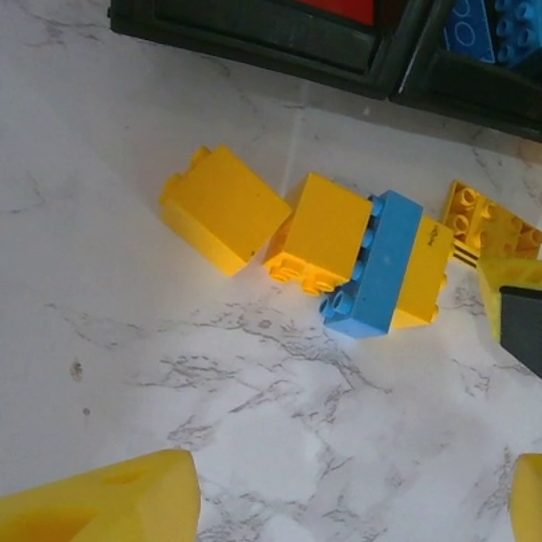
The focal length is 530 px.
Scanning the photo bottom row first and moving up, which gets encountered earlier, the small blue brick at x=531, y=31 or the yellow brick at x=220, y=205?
The yellow brick.
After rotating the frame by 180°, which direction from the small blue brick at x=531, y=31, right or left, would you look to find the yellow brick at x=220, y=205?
Right.
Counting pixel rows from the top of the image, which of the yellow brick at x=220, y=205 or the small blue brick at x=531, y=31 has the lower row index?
The small blue brick.
